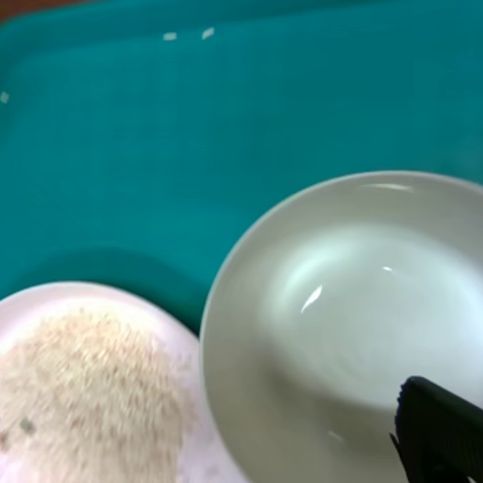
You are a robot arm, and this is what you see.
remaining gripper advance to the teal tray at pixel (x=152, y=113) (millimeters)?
I'd say 152 millimeters.

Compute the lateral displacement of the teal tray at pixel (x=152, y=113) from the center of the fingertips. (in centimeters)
I'd say 2.2 centimeters to the left.

